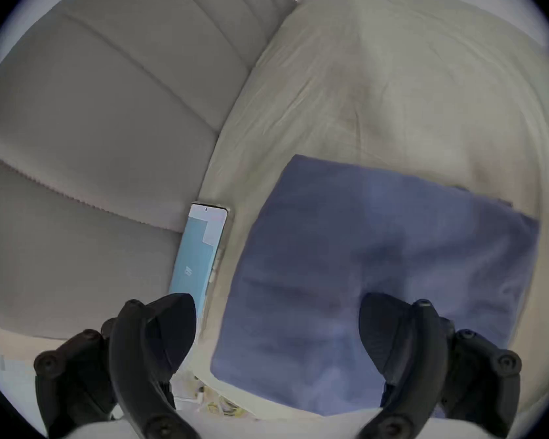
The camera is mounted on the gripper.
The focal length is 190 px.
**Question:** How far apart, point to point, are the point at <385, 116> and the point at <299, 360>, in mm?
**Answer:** 259 mm

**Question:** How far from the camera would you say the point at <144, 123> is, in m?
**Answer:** 0.171 m

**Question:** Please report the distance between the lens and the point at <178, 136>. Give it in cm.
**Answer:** 22.1 cm

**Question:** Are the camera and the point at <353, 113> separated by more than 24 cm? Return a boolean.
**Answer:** false

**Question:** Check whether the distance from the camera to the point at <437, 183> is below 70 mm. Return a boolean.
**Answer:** false

